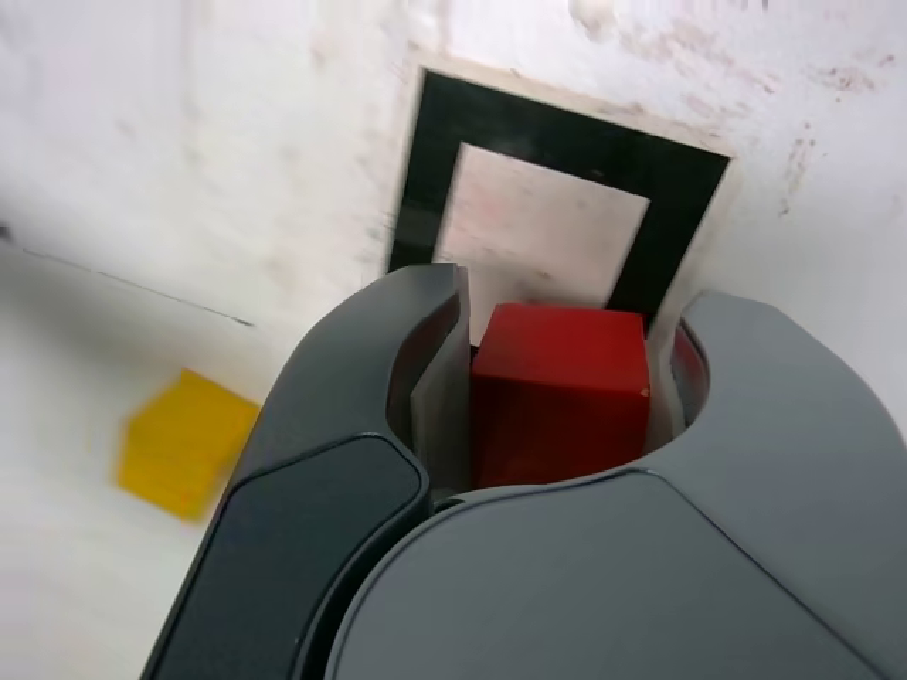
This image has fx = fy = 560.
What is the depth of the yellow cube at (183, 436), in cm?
22.6
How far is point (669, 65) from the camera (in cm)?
15.6
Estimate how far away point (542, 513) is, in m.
0.063
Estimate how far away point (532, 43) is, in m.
0.161
